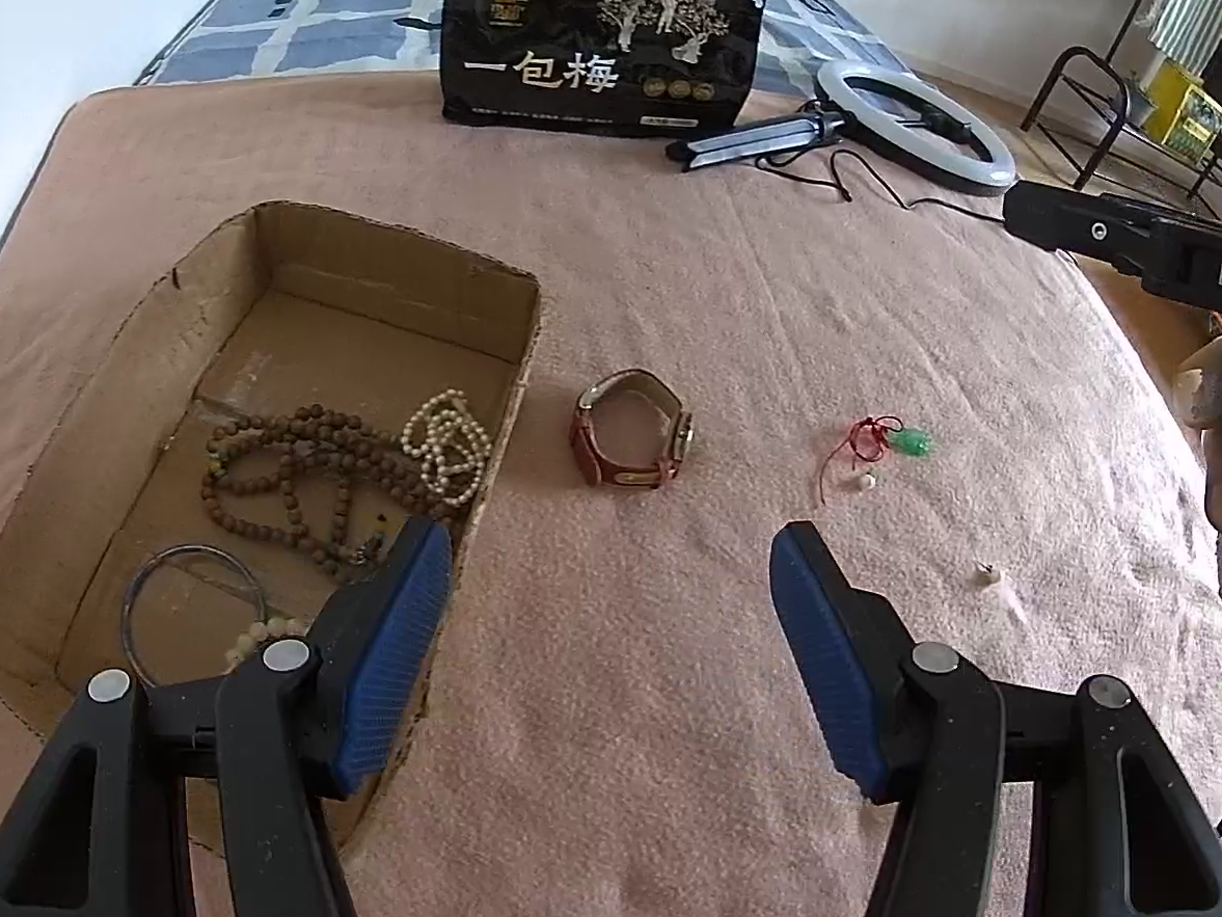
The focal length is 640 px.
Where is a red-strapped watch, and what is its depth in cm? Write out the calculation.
Location: (600, 473)
Edges: (571, 424), (693, 430)
Apparent size = √((693 − 571)² + (430 − 424)²) = 122 px
Actual size ≈ 5.7 cm
Distance from the camera = focal length × actual size ÷ apparent size = 640 × 5.7 ÷ 122 = 29.9 cm
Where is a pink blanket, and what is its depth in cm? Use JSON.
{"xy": [617, 825], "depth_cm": 20.1}
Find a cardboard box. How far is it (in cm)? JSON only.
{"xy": [300, 304], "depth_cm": 31.7}
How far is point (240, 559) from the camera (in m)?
0.23
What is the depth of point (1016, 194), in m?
0.17
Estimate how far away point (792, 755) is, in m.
0.23
